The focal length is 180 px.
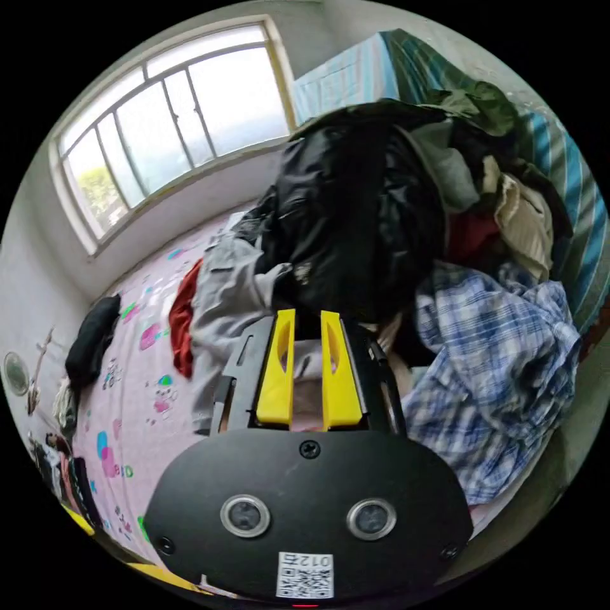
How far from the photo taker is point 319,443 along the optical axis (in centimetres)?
4.5
